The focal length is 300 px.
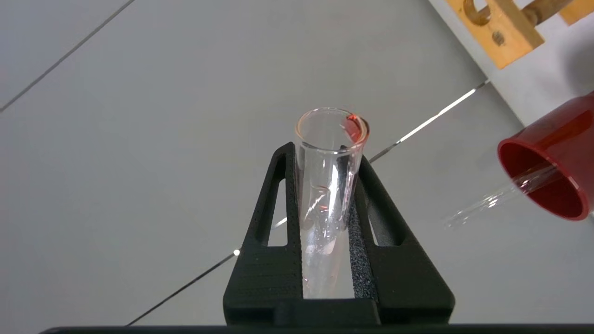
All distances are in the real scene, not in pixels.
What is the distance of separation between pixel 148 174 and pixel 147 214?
0.06 m

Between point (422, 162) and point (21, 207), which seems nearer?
point (422, 162)

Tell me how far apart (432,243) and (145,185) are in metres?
0.42

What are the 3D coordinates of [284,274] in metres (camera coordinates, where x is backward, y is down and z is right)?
(-0.073, 0.027, -0.002)

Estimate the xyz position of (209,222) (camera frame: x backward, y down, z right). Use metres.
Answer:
(-0.444, 0.086, -0.125)

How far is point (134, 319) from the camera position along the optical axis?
0.47m

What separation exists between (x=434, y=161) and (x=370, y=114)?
106mm

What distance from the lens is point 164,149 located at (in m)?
0.45

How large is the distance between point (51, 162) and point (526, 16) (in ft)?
2.00

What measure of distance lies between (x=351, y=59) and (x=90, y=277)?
52.3 centimetres

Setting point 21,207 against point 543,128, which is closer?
point 543,128

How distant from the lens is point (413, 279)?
0.07 m

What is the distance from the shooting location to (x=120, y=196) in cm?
46.0

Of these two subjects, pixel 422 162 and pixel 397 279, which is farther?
pixel 422 162

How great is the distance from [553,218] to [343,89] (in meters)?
0.32

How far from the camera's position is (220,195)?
440 mm

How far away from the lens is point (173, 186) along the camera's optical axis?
1.472ft

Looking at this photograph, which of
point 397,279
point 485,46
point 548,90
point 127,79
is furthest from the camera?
point 127,79

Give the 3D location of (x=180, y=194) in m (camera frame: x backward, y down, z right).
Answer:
(-0.448, 0.044, -0.170)

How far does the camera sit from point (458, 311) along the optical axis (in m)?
0.40

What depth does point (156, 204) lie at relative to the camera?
45.3 centimetres

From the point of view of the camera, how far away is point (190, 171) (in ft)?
1.46

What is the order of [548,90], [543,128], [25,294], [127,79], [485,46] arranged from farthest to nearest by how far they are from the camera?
[25,294], [127,79], [548,90], [543,128], [485,46]
